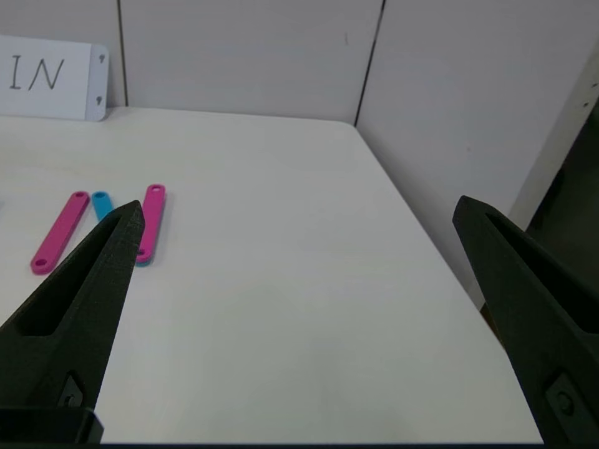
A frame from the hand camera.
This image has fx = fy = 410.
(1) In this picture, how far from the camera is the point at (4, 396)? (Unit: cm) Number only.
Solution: 6.2
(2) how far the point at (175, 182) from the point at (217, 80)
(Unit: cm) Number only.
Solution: 26.5
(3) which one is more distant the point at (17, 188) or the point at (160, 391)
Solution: point at (17, 188)
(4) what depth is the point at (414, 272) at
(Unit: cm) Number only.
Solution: 39.9
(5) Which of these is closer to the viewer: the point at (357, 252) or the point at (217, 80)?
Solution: point at (357, 252)
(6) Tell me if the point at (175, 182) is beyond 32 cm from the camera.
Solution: Yes
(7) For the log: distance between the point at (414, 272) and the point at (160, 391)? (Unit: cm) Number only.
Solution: 25.5
